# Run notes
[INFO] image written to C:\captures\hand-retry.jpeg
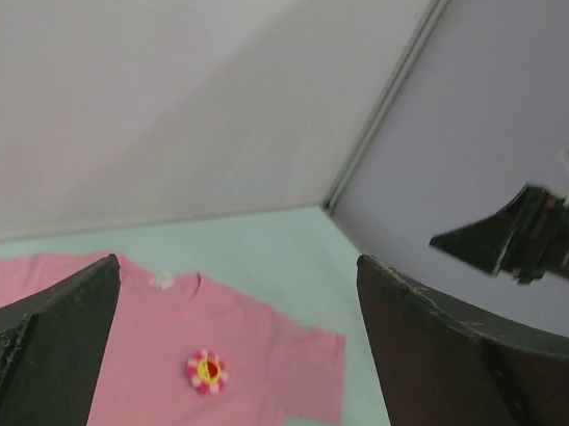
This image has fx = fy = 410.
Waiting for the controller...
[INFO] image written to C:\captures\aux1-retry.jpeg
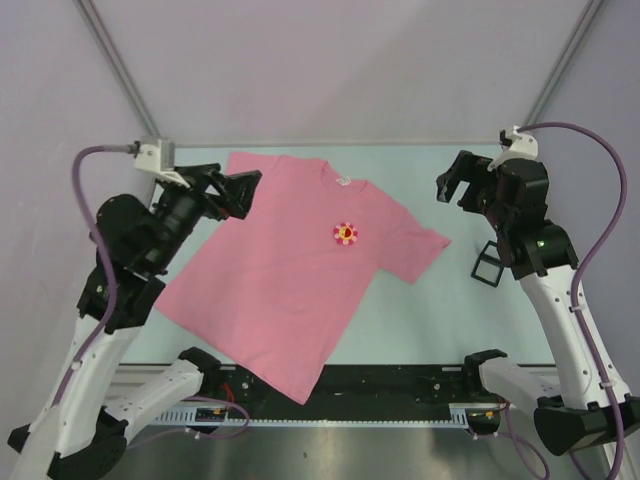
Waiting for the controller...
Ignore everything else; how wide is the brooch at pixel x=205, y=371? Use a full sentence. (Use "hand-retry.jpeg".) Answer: The estimated width of the brooch at pixel x=205, y=371 is 0.067 m.
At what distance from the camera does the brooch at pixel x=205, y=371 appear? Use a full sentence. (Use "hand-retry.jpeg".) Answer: In camera coordinates, the brooch at pixel x=205, y=371 has a depth of 0.642 m.
